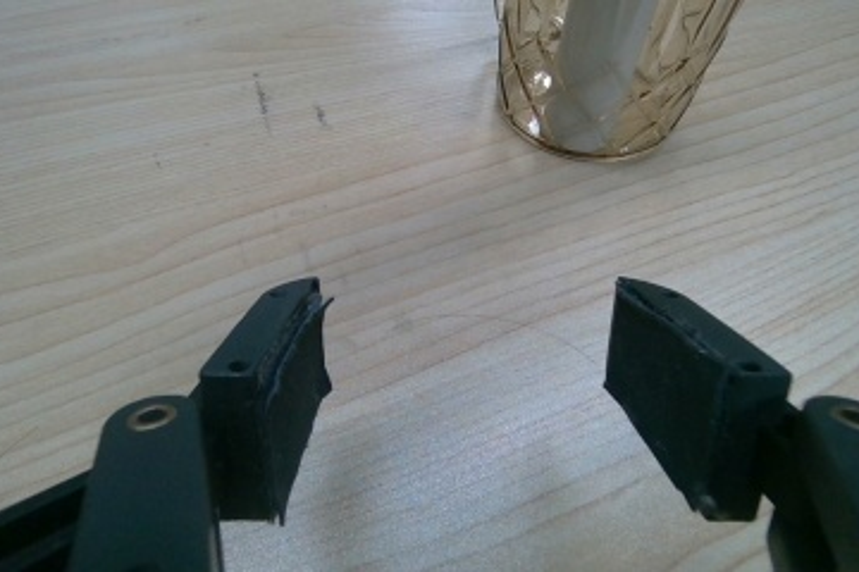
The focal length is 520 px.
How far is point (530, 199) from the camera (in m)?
0.179
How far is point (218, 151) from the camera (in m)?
0.195
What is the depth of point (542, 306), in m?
0.154
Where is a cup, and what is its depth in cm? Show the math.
Position in the image: (609, 72)
Edges: (499, 79), (700, 79)
Span in the image = 700 - 499 = 201 px
Real span ~ 6.6 cm
Distance from the camera = focal length * real span / span in the image = 520 * 6.6 / 201 = 17.1 cm
